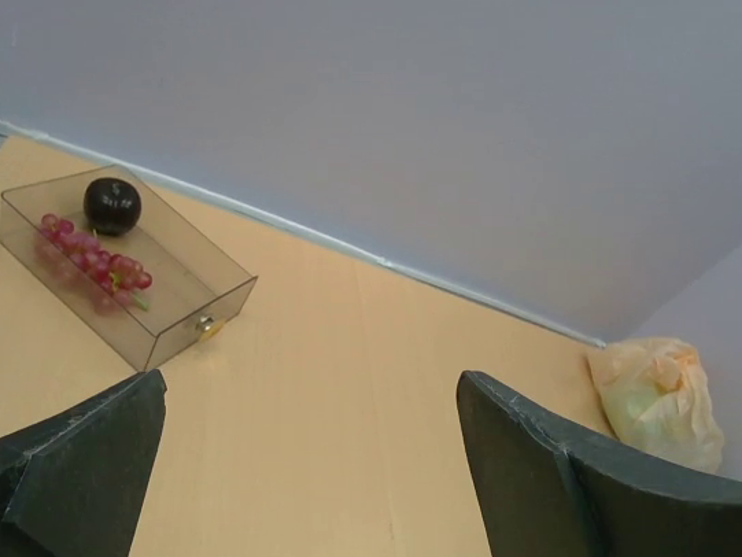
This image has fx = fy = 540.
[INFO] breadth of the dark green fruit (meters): 0.062
